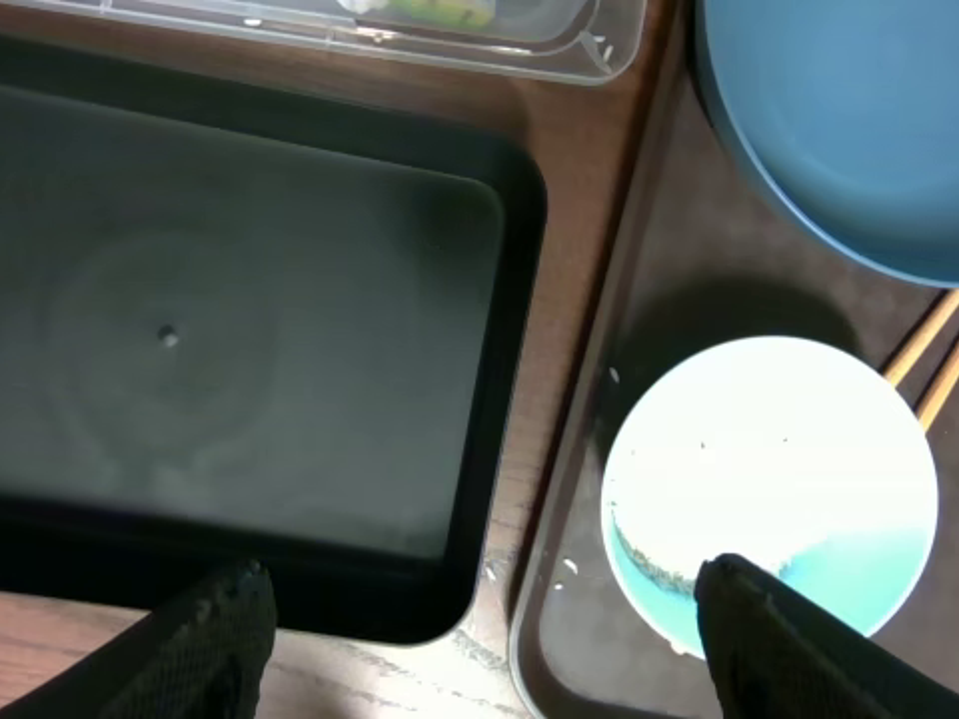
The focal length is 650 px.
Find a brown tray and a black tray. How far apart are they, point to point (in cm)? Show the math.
Brown tray: at (722, 276), depth ≈ 27.6 cm
Black tray: at (184, 288), depth ≈ 26.1 cm
Offset in the image plane ≈ 22.2 cm
Depth offset = 27.6 − 26.1 = 1.5 cm
Distance = √(offset in the image plane² + depth offset²) = √(22.2² + 1.5²) = 22.3 cm
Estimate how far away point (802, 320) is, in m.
0.280
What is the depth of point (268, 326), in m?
0.265
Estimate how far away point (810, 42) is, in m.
0.268
